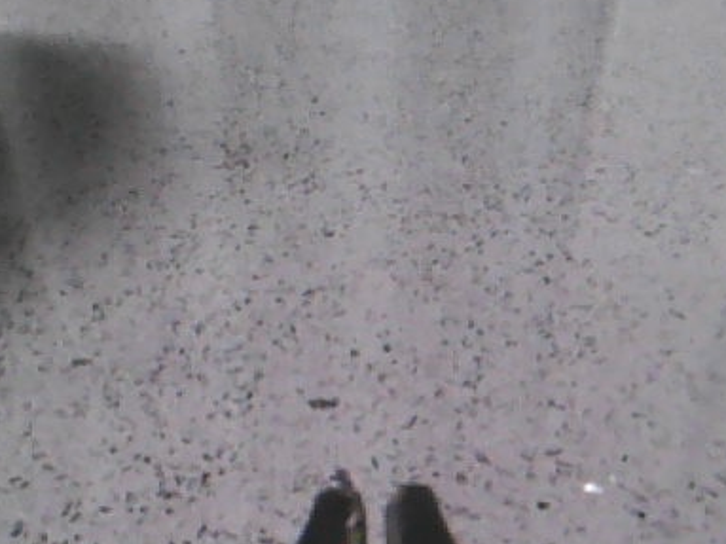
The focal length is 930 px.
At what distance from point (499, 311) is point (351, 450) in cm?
5.6

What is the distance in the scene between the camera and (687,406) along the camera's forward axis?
188mm

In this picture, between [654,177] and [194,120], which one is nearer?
[654,177]

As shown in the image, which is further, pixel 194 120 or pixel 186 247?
pixel 194 120

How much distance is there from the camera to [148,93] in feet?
1.032

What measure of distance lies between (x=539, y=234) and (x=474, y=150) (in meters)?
0.049

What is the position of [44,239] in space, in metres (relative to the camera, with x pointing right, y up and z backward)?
(-0.082, 0.008, -0.239)

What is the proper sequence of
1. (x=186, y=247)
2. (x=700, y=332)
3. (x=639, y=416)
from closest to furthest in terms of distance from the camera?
(x=639, y=416) → (x=700, y=332) → (x=186, y=247)

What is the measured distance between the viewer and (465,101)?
1.017ft

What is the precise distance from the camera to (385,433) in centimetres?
18.1

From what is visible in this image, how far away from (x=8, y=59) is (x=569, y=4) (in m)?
0.221

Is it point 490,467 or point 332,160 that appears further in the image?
point 332,160

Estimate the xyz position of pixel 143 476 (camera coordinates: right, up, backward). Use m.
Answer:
(-0.041, -0.038, -0.172)

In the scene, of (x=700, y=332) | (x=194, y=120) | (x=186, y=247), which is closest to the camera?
(x=700, y=332)

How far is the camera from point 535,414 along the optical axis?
186 millimetres

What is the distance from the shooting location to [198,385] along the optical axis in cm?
19.3

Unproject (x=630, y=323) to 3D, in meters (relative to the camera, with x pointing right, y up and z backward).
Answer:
(0.061, -0.012, -0.211)

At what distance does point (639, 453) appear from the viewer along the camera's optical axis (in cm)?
17.7

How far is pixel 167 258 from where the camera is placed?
23.2cm

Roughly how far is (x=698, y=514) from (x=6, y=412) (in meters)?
0.134

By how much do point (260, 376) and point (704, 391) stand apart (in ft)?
0.303

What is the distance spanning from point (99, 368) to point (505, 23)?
0.238 metres

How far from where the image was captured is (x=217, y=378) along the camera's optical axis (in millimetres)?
195
